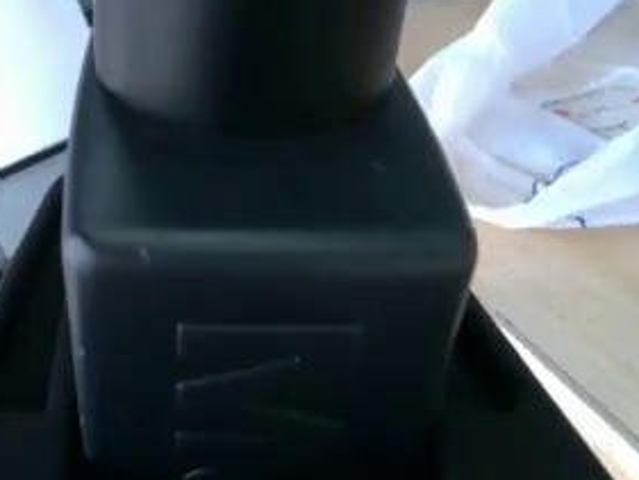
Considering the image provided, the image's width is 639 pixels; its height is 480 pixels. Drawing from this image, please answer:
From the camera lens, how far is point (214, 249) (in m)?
0.061

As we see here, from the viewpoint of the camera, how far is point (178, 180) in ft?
0.213

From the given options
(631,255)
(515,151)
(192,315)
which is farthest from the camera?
(515,151)

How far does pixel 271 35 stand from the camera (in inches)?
2.59

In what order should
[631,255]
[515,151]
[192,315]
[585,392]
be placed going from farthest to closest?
[515,151], [631,255], [585,392], [192,315]

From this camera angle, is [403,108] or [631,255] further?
[631,255]

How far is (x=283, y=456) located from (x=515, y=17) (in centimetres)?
52.5

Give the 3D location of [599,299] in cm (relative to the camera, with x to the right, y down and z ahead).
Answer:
(12.7, 2.7, 38.1)

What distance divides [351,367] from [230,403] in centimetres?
1.2

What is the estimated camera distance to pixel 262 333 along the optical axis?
0.066m

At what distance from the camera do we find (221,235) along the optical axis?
6.1 centimetres

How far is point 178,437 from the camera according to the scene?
72mm

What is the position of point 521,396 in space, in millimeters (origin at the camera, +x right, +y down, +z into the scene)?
(22, 17, 89)

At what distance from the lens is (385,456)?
79 mm

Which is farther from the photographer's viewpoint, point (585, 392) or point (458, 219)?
point (585, 392)

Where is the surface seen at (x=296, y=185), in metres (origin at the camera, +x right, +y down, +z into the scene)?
(-0.002, -0.005, 0.067)

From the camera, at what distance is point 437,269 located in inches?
2.59

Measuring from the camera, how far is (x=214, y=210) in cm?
6.3

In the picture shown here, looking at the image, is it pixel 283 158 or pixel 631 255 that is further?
pixel 631 255

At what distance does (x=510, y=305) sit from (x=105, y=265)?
1.167ft

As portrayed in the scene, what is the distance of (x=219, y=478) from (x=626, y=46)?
0.578 meters
